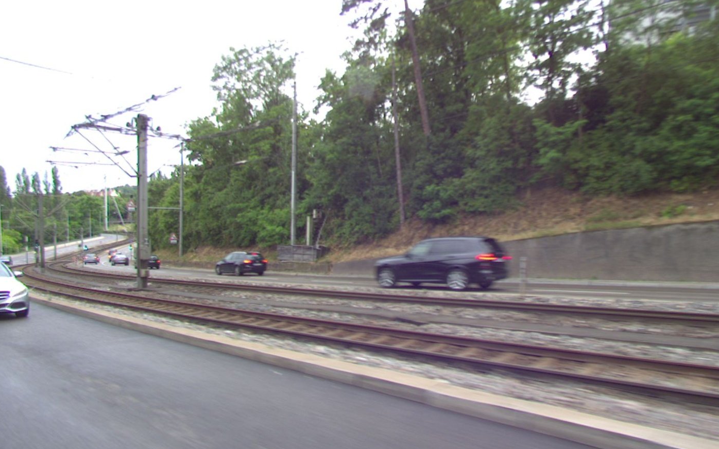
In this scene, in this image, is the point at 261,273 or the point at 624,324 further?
the point at 261,273

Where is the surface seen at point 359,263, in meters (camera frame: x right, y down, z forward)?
(0.05, 2.10, 28.65)

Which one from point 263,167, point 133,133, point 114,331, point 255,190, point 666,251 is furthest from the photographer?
point 255,190

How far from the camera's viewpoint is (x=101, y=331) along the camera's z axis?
10479 millimetres

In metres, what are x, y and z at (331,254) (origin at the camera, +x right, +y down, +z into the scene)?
(-1.70, 1.83, 32.28)

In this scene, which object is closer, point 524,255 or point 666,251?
point 524,255

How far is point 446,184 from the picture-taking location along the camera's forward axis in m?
26.8

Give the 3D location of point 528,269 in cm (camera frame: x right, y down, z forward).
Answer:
(439, 112, 1304)

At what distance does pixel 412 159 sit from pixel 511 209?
33.8 feet

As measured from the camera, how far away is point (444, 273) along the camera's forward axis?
671 inches

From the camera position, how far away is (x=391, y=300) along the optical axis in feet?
42.8

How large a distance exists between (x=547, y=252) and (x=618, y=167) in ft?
15.8

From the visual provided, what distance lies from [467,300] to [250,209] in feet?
93.5

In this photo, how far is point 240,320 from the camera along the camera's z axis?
1316 centimetres

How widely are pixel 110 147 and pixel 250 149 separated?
2006cm

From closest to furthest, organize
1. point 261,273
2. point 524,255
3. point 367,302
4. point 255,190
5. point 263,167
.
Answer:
point 367,302 < point 524,255 < point 261,273 < point 263,167 < point 255,190

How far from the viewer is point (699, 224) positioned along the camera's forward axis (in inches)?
672

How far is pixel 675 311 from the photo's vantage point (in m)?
9.78

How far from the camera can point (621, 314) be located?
8.99 metres

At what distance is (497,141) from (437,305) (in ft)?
55.2

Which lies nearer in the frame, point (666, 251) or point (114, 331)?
point (114, 331)

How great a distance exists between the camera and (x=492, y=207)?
25072 millimetres

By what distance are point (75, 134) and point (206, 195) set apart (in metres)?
27.1
